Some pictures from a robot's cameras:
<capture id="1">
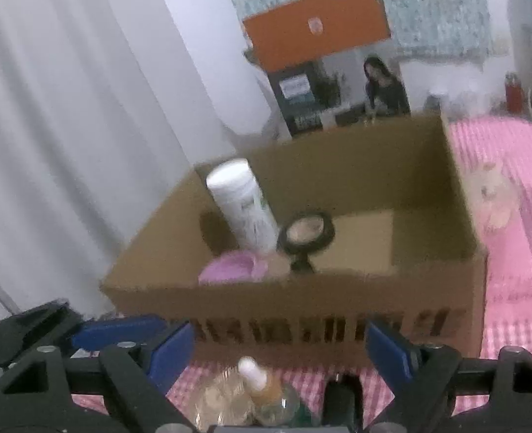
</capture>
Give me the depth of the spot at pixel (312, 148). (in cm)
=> approx. 39.2 cm
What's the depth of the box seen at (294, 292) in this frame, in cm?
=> approx. 21.6 cm
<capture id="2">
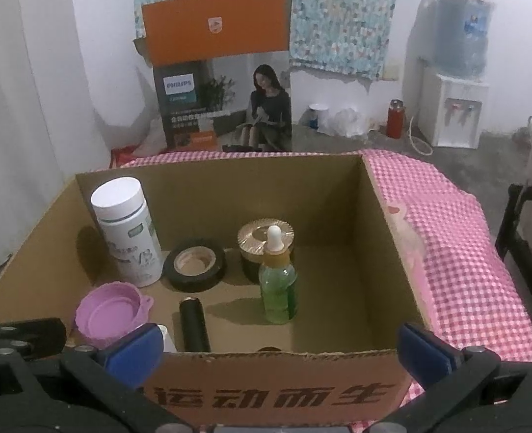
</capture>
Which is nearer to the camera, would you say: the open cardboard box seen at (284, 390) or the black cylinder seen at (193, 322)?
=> the open cardboard box
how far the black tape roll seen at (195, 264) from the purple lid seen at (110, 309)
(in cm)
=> approx. 10.0 cm
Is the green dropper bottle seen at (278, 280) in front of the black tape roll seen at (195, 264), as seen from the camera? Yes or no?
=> yes
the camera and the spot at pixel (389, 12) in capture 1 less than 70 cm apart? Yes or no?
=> no
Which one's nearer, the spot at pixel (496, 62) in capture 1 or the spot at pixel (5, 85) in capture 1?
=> the spot at pixel (5, 85) in capture 1
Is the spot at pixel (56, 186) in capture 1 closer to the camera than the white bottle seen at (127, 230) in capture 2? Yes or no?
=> no
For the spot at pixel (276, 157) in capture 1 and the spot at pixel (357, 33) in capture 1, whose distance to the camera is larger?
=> the spot at pixel (357, 33) in capture 1
